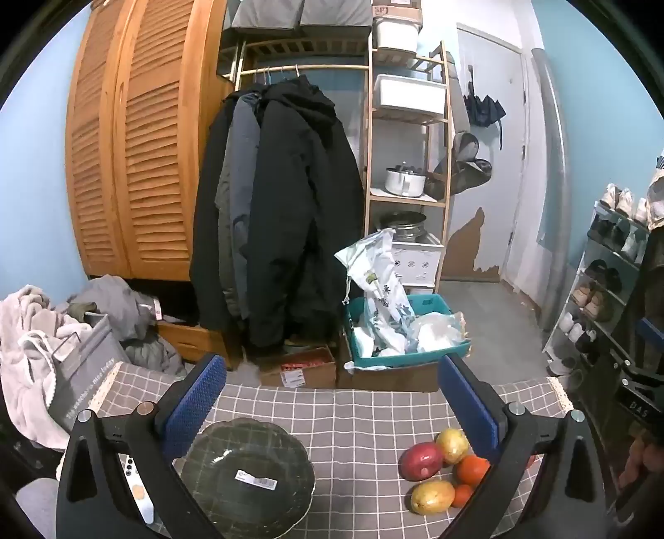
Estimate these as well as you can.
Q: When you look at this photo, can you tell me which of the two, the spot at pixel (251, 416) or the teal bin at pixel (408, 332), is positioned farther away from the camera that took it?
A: teal bin at pixel (408, 332)
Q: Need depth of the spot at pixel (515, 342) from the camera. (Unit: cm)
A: 114.6
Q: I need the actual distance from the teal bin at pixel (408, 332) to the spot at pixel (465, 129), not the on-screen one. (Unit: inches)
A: 30.7
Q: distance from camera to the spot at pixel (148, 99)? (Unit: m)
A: 0.488
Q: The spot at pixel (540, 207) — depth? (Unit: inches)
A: 51.2
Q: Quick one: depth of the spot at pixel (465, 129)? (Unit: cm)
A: 74.2
